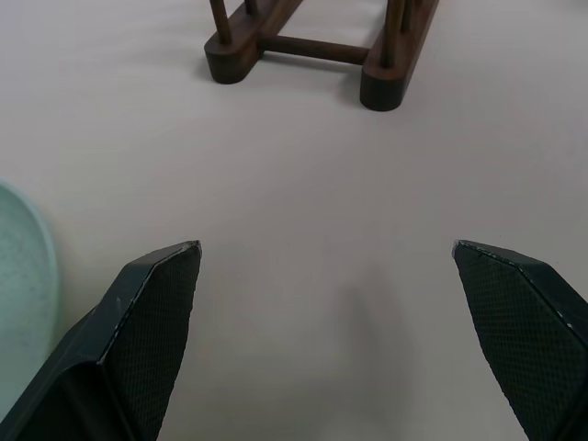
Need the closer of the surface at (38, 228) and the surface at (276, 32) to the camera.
Going with the surface at (38, 228).
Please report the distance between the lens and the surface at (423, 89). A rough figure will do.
The surface at (423, 89) sits about 8 inches away.
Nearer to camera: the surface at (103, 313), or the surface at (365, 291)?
The surface at (103, 313).
